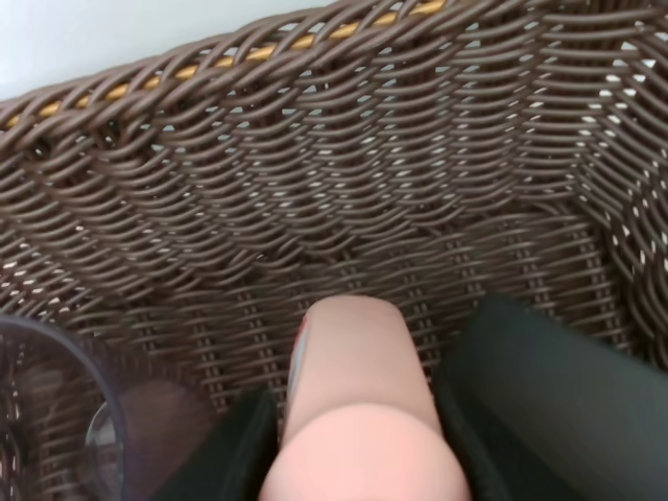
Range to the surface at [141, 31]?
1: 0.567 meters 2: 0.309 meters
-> 2
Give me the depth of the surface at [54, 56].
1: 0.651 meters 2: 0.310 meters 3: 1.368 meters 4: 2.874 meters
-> 2
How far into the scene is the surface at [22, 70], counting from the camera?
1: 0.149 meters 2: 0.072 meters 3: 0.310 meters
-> 3
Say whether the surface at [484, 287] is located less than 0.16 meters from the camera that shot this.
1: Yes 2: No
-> 2
